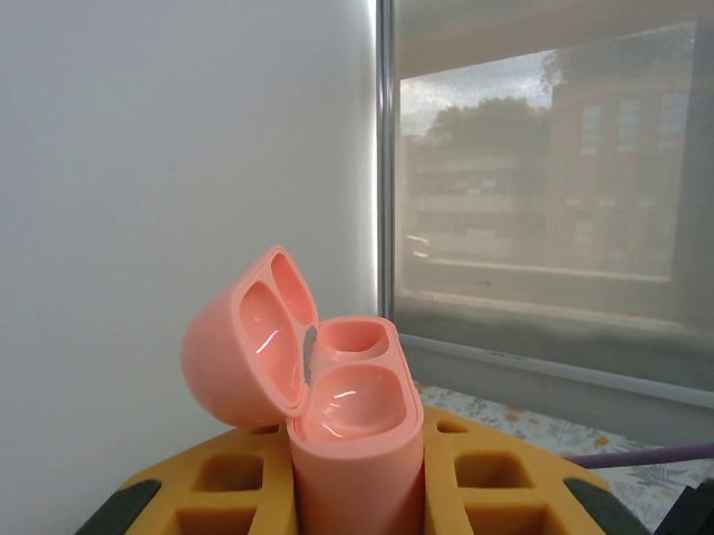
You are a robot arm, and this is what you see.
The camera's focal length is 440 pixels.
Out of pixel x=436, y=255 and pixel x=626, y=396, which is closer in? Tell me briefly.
Between pixel x=436, y=255 and pixel x=626, y=396, the lens is nearest to pixel x=626, y=396.
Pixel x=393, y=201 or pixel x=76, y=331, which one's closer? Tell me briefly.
Of the two, pixel x=76, y=331 and pixel x=393, y=201, the one nearest the camera is pixel x=76, y=331.
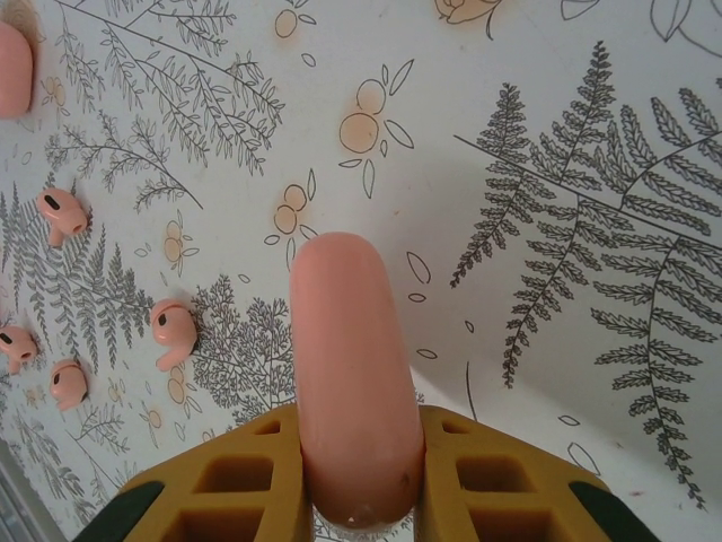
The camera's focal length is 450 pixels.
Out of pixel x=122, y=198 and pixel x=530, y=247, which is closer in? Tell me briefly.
Between pixel x=122, y=198 and pixel x=530, y=247, the lens is nearest to pixel x=530, y=247.
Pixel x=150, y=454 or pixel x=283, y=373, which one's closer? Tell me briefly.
Of the two, pixel x=283, y=373 and pixel x=150, y=454, the one nearest the camera is pixel x=283, y=373.
